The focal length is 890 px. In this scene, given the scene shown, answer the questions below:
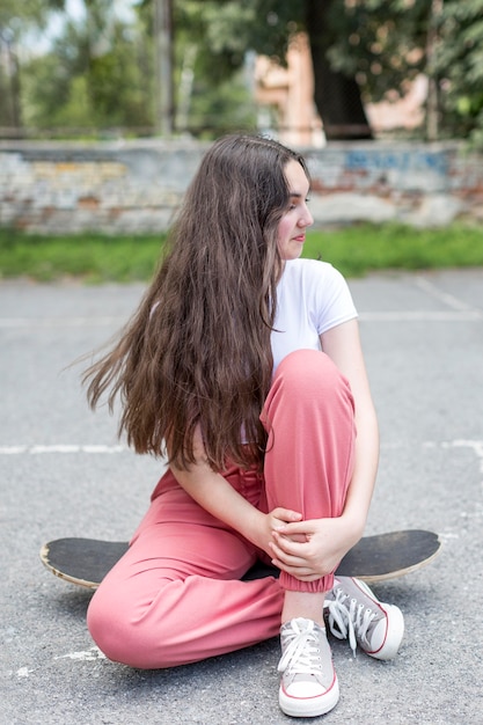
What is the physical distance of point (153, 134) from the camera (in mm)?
10797

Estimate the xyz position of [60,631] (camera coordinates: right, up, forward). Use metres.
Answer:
(-0.47, -0.69, 2.30)

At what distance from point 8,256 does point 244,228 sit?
25.1 feet

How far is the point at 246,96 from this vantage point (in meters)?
36.2

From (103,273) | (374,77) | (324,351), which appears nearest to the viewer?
(324,351)

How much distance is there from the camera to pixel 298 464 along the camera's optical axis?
1.89 m

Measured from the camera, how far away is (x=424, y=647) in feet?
7.06

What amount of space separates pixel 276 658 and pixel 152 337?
2.68 ft

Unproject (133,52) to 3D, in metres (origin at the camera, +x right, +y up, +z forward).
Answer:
(-3.82, 10.99, 31.64)

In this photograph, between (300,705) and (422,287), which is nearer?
(300,705)

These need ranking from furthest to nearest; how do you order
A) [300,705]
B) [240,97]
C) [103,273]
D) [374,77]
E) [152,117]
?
[240,97], [152,117], [374,77], [103,273], [300,705]

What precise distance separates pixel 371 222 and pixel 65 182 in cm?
353

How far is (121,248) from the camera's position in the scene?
9.49 m

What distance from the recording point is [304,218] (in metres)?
2.14

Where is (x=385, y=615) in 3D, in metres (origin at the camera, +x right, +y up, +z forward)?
(0.34, -0.60, 2.11)

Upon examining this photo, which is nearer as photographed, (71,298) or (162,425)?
(162,425)

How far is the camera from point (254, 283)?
6.92 ft

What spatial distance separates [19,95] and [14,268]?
12.6 feet

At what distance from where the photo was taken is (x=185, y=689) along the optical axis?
1989mm

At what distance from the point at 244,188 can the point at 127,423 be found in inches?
25.8

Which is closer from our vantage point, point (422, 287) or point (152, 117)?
point (422, 287)

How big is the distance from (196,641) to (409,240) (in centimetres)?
829

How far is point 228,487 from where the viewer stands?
6.92 feet
